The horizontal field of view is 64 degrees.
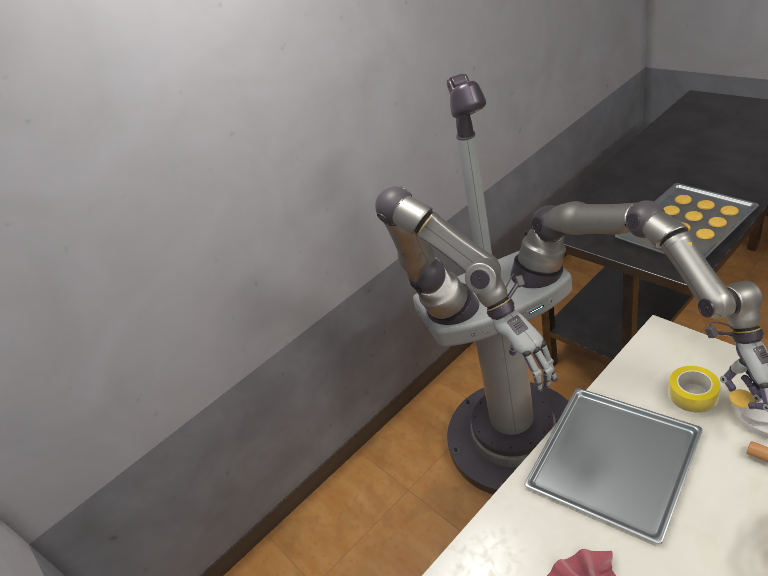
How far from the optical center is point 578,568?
4.327 ft

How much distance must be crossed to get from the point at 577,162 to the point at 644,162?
0.62 meters

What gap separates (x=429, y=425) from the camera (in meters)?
2.64

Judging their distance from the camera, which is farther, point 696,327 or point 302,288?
point 696,327

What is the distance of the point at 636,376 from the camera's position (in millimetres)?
1673

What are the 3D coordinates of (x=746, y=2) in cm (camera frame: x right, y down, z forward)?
(160.7, -126.5, 271.2)

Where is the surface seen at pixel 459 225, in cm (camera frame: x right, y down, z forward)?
(31.9, -26.4, 258.8)

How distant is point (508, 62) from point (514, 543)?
1.83 meters

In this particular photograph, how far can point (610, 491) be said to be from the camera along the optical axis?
1.44 metres

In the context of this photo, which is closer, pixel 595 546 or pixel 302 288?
pixel 595 546

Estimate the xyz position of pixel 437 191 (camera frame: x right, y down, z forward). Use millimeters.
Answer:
(212, -382, 2419)

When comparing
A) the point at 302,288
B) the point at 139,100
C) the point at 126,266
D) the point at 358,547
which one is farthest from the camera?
the point at 358,547

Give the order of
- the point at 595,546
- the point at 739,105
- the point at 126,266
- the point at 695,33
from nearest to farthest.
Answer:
the point at 595,546
the point at 126,266
the point at 739,105
the point at 695,33

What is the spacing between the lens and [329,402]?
2403mm

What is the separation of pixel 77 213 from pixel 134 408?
61.9 cm

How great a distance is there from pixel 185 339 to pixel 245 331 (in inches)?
8.23

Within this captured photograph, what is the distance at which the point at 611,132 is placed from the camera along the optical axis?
3.21m

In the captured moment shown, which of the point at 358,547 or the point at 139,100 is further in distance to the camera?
the point at 358,547

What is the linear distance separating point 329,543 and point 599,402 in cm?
123.3

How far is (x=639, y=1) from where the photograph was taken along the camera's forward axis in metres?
2.96

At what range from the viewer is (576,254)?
2.17 meters

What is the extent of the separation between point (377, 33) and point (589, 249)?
3.339 ft

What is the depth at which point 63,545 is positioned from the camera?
180.8 centimetres
